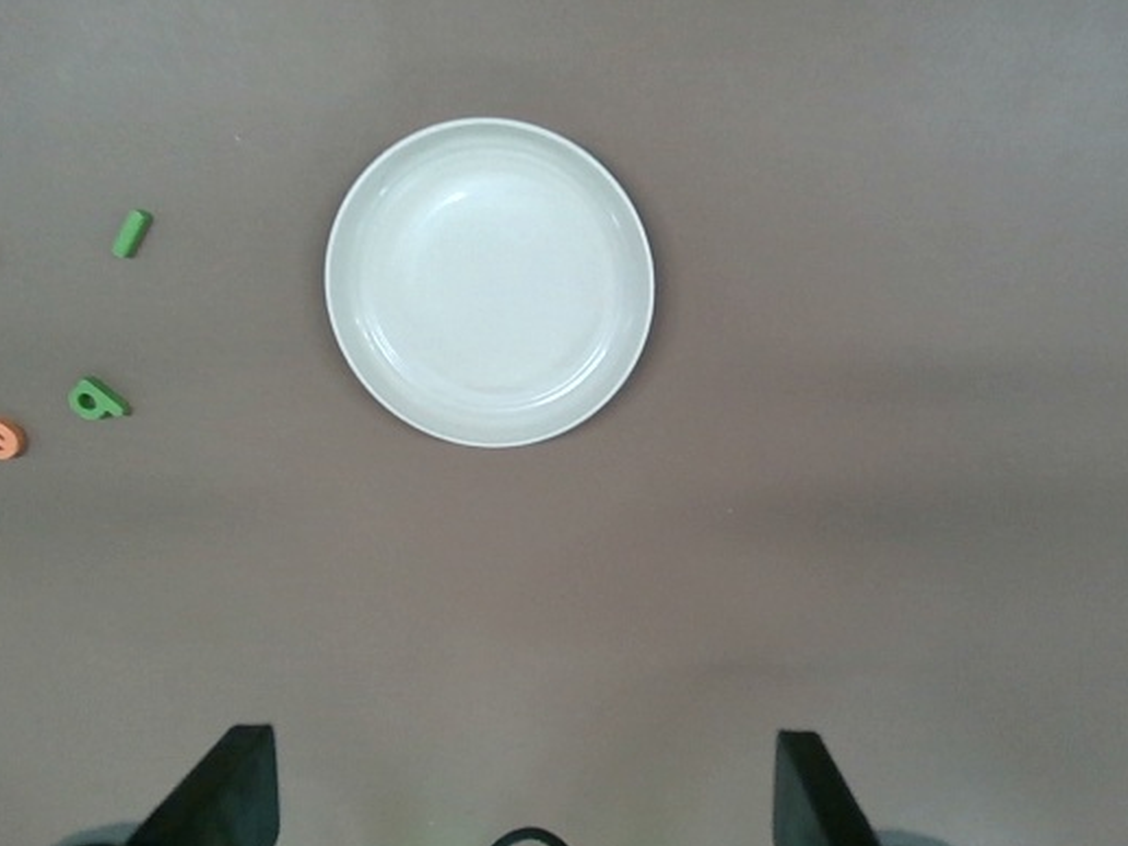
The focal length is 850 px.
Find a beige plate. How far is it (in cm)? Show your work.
Location: (490, 283)
Endpoints: (324, 284), (656, 284)
Size in the image = 656 - 324 = 332 px
Actual size ≈ 20.1 cm
Distance from the camera = focal length × actual size / size in the image = 850 × 20.1 / 332 = 51.5 cm
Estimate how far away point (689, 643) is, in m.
0.616
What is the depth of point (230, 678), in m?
0.622
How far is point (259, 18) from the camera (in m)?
0.486
